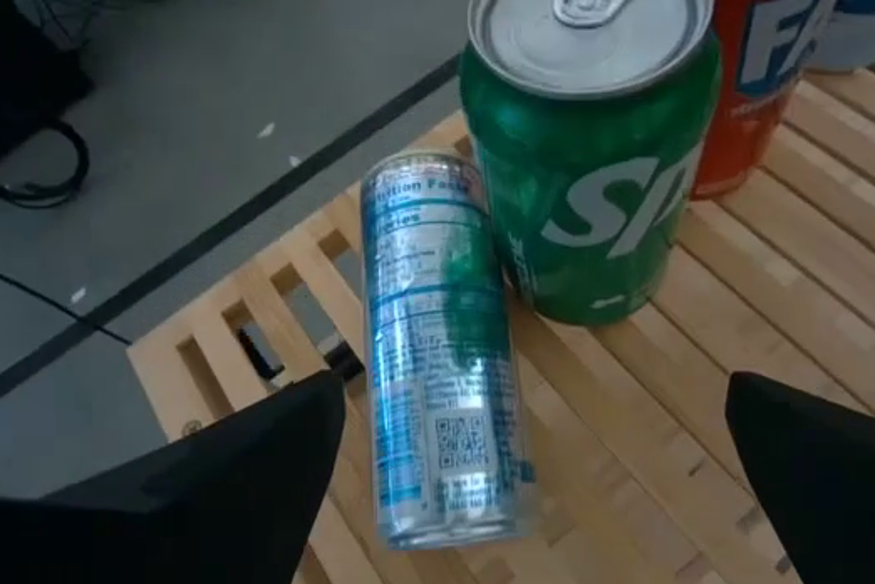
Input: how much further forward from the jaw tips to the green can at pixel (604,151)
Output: 27mm
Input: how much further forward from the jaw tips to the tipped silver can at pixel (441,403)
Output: 50mm
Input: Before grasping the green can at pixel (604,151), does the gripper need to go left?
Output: no
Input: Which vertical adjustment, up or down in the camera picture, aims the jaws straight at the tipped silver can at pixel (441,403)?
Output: down
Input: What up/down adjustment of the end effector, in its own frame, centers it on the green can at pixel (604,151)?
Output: up: 47mm
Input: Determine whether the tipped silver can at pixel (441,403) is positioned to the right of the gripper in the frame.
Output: no
